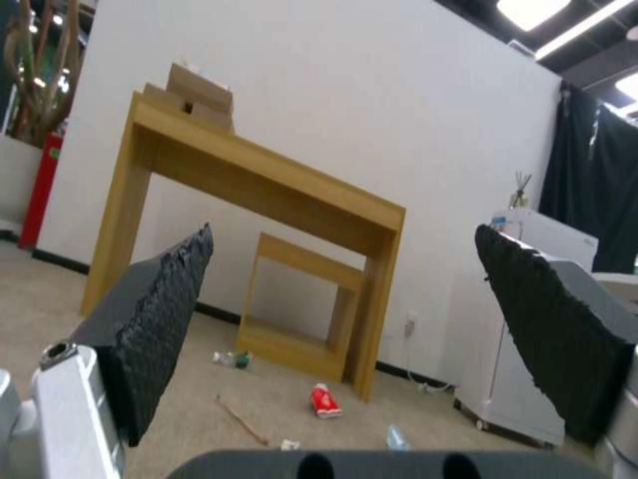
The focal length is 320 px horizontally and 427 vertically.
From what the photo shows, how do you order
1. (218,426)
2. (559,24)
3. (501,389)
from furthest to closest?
(559,24), (501,389), (218,426)

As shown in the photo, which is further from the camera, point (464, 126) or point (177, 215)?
point (464, 126)

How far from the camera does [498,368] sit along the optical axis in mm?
1800

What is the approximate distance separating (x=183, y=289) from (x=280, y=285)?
2.023 meters

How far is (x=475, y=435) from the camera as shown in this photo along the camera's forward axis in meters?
1.681

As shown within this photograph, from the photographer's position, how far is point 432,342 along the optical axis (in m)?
2.317

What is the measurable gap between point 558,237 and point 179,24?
2.457 metres

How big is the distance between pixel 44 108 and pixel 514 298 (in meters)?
2.821

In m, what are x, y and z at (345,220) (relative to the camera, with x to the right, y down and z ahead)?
(0.151, -0.087, 1.861)

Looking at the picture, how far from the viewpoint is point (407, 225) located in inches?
89.30

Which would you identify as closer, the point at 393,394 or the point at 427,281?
the point at 393,394

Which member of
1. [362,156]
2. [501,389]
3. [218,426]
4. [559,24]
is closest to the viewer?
[218,426]

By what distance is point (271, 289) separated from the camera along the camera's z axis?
6.826 feet

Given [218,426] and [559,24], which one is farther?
[559,24]

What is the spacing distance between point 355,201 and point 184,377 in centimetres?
94.9

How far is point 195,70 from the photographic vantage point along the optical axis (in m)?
1.508

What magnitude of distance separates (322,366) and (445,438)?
64.1cm

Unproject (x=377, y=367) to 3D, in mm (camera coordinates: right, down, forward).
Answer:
(402, 662, 2215)

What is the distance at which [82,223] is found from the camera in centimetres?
185.2

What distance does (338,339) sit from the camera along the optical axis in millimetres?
1828

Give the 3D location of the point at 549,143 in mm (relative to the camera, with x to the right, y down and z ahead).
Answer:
(1836, -582, 2514)

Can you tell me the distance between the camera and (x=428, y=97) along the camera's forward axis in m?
2.292

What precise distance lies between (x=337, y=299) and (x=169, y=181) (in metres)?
1.179
